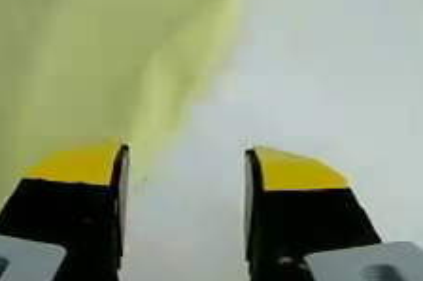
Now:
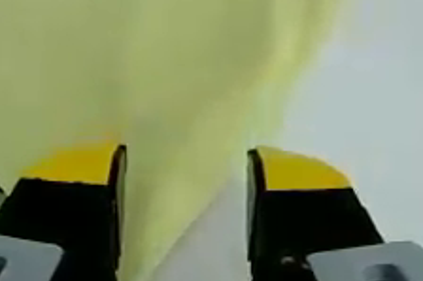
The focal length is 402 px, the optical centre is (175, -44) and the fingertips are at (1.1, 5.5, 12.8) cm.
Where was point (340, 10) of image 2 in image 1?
[218, 72]
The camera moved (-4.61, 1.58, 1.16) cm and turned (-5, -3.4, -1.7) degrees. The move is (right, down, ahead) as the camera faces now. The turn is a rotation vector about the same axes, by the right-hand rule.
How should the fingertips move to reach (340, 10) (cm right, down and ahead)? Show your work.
In image 1: (218, 72)
Lens distortion: too large to triangulate
Depth by eye ≈ 16.6 cm
Right of the camera ≈ 7.3 cm
Down from the camera ≈ 2.4 cm
Offset = (right, down, depth) − fingertips = (7.3, 2.4, 16.6) − (1.1, 5.5, 12.8) = (6.2, -3.1, 3.8) cm
Between the fingers? no
